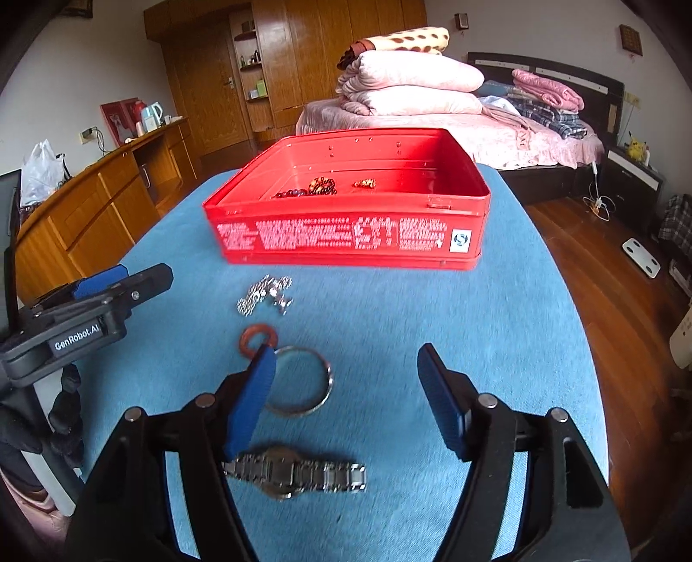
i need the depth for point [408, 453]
The image puts point [408, 453] at a depth of 0.118 meters.
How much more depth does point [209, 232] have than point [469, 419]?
Taking point [469, 419] as the reference, point [209, 232] is farther away by 0.251 meters.
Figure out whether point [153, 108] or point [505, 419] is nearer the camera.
In the comparison between point [505, 419] and point [153, 108], the closer to the camera is point [505, 419].
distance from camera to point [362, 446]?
The depth at point [362, 446] is 0.125 meters.
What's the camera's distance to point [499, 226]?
The depth of point [499, 226] is 0.251 meters.
